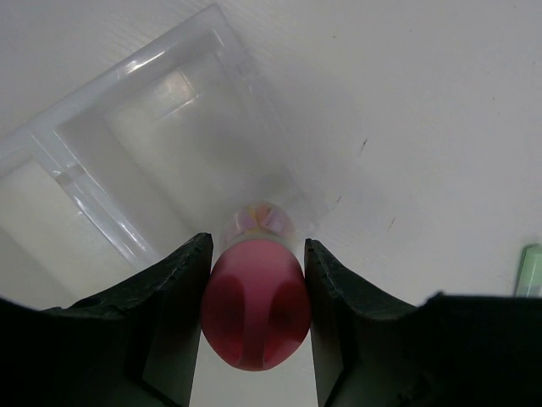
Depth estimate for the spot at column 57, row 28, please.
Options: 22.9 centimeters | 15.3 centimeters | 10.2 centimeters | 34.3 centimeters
22.9 centimeters
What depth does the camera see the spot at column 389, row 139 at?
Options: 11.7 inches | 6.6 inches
11.7 inches
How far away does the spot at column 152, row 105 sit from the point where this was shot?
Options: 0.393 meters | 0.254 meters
0.254 meters
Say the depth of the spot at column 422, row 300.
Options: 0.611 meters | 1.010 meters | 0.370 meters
0.370 meters
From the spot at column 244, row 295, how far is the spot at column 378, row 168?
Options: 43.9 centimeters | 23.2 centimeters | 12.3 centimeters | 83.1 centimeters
23.2 centimeters
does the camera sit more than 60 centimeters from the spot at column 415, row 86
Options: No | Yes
No
